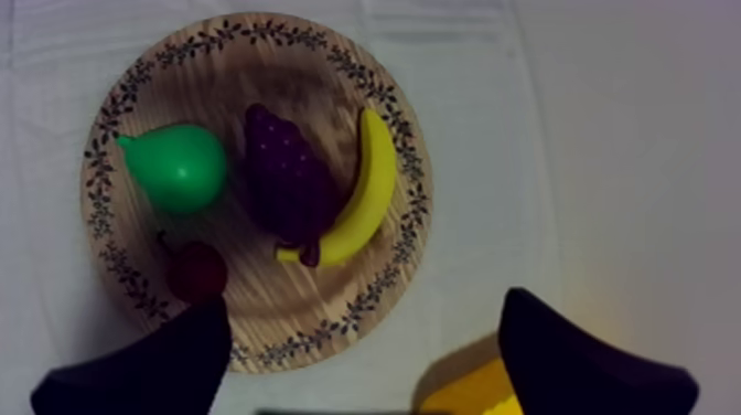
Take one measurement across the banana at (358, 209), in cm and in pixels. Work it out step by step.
True span ≈ 11.9 cm
Endpoints: (341, 262), (386, 126)
Span in the image = sqrt((386 - 341)^2 + (262 - 126)^2) = 143 px
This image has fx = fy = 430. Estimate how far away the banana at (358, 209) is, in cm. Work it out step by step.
Distance from the camera = focal length * true span / span in the image = 430 * 11.9 / 143 = 35.8 cm
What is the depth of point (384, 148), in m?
0.354
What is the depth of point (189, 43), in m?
0.310
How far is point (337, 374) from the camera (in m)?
0.374
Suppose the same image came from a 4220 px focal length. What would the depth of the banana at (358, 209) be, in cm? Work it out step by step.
Distance from the camera = focal length * true span / span in the image = 4220 * 11.9 / 143 = 351.2 cm
